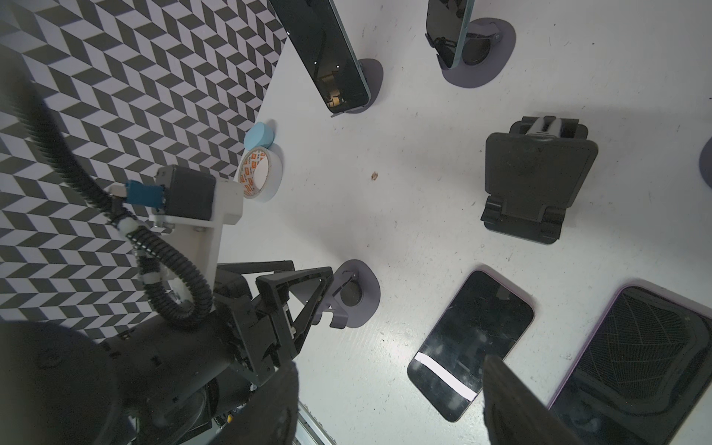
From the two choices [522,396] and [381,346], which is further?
[381,346]

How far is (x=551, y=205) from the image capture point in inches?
7.65

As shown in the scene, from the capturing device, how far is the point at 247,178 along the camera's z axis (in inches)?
20.22

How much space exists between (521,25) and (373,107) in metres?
0.199

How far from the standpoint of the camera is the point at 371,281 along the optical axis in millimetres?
333

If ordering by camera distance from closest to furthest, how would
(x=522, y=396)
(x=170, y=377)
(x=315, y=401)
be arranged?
(x=522, y=396), (x=170, y=377), (x=315, y=401)

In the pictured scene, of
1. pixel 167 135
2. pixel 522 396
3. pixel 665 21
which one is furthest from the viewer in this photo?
pixel 167 135

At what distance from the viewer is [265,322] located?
7.31 inches

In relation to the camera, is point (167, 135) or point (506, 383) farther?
point (167, 135)

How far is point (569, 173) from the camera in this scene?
0.535 ft

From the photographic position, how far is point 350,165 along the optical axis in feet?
1.273

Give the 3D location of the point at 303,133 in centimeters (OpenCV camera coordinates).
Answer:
(-8.6, -14.6, 46.0)

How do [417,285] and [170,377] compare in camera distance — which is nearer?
[170,377]

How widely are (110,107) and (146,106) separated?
4.6cm

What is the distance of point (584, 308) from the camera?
0.204 meters

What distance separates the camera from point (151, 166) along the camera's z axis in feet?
1.687

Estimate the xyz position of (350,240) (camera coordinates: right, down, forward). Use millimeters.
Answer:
(-3, 26, 364)

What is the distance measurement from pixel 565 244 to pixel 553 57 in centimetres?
19.2

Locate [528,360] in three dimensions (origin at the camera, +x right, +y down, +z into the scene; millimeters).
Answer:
(170, 128, 222)

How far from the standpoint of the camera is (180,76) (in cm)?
49.9

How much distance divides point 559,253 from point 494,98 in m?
0.178

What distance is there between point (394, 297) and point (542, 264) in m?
0.167

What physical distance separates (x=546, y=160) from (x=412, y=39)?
0.949 ft
